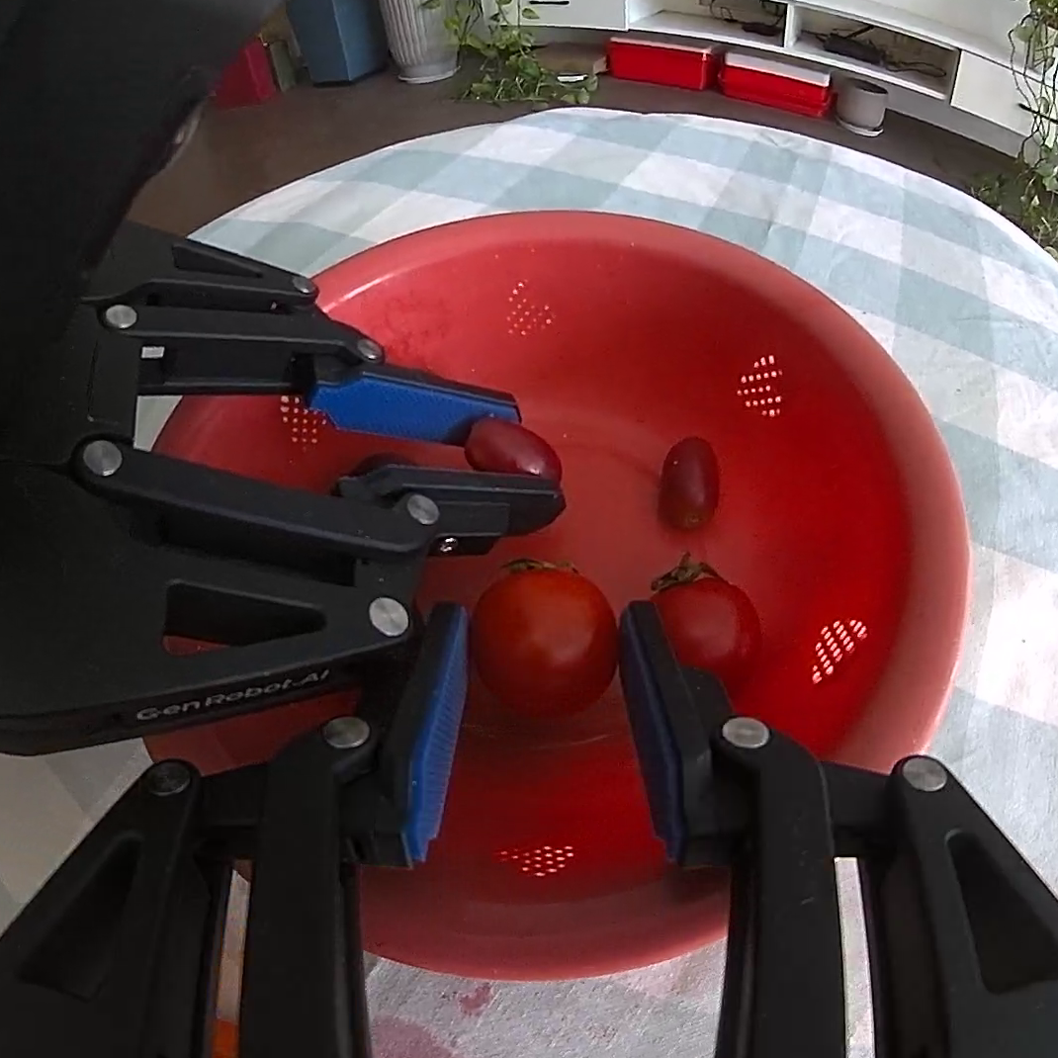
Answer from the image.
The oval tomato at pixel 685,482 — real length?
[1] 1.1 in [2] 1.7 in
[1] 1.1 in

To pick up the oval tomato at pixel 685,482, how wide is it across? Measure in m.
0.018 m

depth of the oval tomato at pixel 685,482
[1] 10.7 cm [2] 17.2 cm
[2] 17.2 cm

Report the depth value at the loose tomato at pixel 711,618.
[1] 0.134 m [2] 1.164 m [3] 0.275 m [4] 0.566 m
[1] 0.134 m

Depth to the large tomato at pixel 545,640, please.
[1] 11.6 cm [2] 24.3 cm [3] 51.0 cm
[1] 11.6 cm

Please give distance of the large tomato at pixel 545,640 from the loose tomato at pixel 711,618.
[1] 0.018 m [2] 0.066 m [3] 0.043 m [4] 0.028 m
[3] 0.043 m

